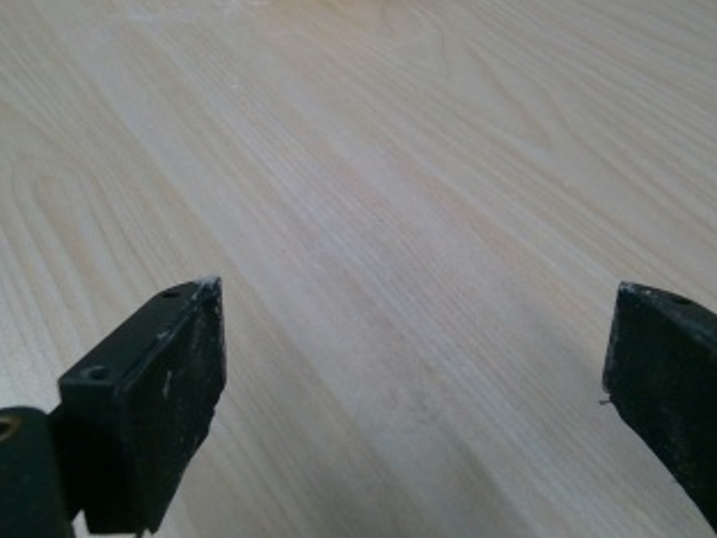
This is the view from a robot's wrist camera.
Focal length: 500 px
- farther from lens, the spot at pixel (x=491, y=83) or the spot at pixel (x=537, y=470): the spot at pixel (x=491, y=83)
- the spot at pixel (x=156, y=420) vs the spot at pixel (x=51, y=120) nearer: the spot at pixel (x=156, y=420)
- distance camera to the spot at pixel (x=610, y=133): 0.20 metres
